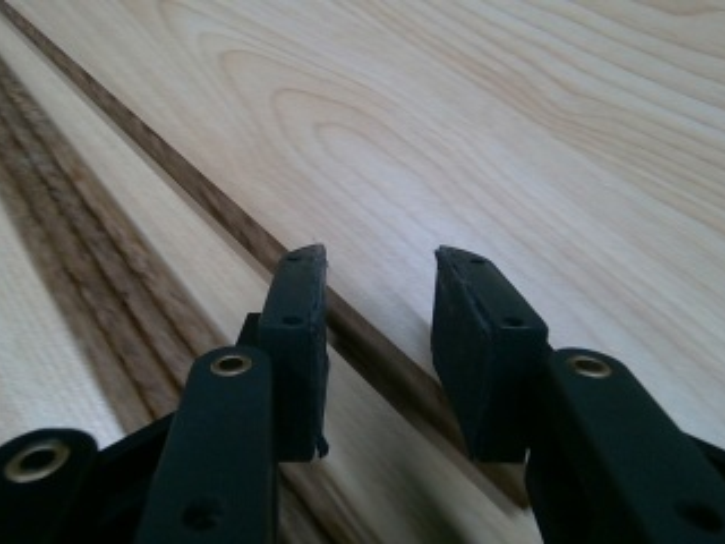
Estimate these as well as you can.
[request] What's the z-distance of the single chopstick at x=205, y=187 from the camera, in centimetres?
[reply] 13.8 cm.
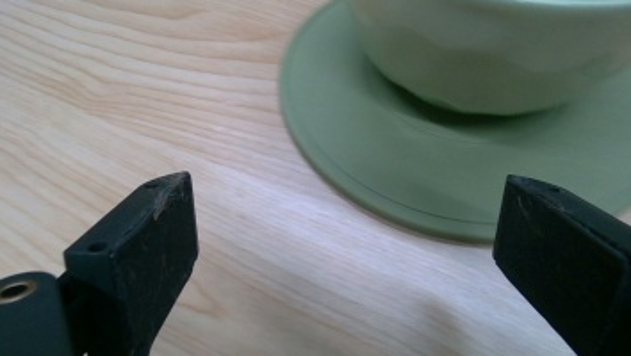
[request] What's the z-distance of the spot at pixel x=416, y=221 from the camera, in centimetres?
[reply] 13.1 cm.
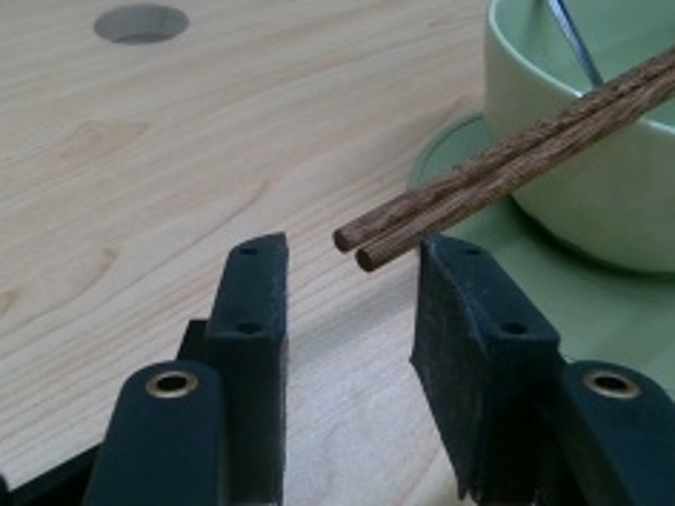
[request] What's the z-distance of the chopsticks at x=602, y=95 from the camera, in centimetres?
[reply] 14.4 cm.
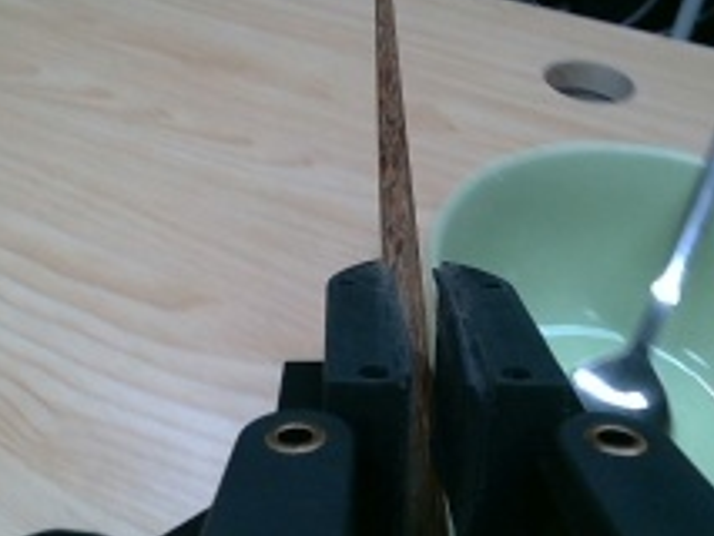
[request] What's the z-distance of the metal spoon at x=702, y=216 from the camera, in centimetres?
[reply] 21.1 cm.
